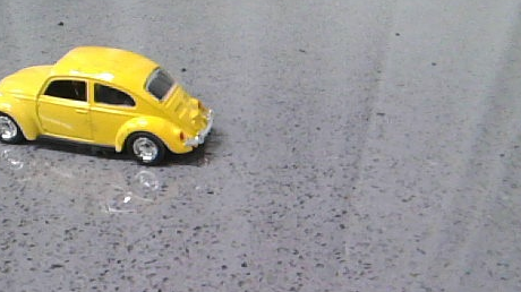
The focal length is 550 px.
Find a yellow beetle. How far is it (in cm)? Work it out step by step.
Pixel: (105, 96)
Edge pixels: (91, 143), (105, 47)
Apparent span = √((105 - 91)² + (143 - 47)²) = 97 px
Actual span ≈ 4.6 cm
Depth = focal length × actual span / apparent span = 550 × 4.6 / 97 = 26.1 cm
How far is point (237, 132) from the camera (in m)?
0.29
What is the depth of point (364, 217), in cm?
23.3
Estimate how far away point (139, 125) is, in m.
0.25
